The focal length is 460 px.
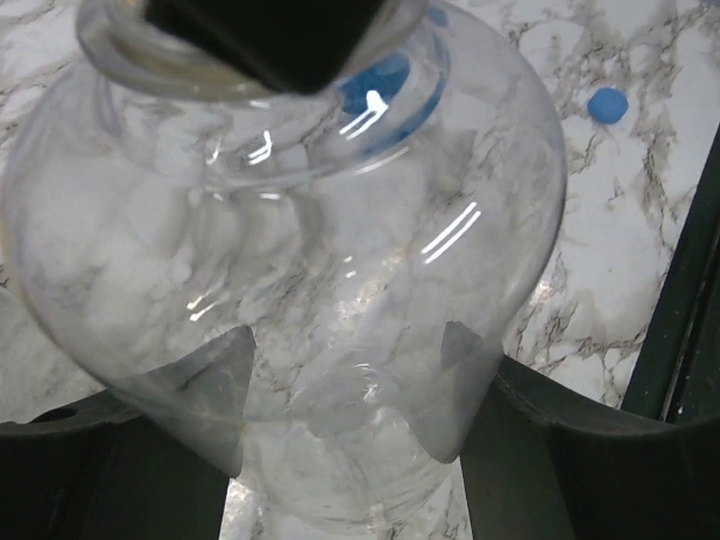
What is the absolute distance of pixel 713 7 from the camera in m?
0.483

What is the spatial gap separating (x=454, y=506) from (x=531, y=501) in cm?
24.1

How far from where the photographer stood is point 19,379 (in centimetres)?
29.2

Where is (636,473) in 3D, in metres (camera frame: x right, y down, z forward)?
(0.030, 0.022, 0.048)

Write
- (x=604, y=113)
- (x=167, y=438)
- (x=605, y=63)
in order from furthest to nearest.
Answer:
1. (x=605, y=63)
2. (x=604, y=113)
3. (x=167, y=438)

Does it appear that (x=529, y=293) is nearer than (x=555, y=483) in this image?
No

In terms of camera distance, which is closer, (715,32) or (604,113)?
(604,113)

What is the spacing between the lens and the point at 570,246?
1.172ft

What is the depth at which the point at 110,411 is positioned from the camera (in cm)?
7.8

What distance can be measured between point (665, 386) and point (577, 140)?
0.706 ft

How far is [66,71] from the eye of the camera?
1.243ft

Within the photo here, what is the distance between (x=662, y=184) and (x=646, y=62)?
144mm

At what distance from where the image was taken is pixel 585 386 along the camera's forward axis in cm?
31.5

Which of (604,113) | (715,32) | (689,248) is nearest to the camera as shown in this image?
(689,248)

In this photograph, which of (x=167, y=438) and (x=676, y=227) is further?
(x=676, y=227)

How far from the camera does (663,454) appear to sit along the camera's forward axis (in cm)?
4.3

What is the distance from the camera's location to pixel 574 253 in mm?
355

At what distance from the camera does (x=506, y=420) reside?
82mm

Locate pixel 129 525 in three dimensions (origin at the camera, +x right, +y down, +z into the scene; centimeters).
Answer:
(-3.8, 4.2, 7.4)

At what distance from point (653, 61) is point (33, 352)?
1.926ft

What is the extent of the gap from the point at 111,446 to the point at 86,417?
10 millimetres

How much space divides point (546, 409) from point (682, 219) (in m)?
0.389

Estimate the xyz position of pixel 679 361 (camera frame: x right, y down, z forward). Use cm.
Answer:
(23.8, 6.8, 33.1)
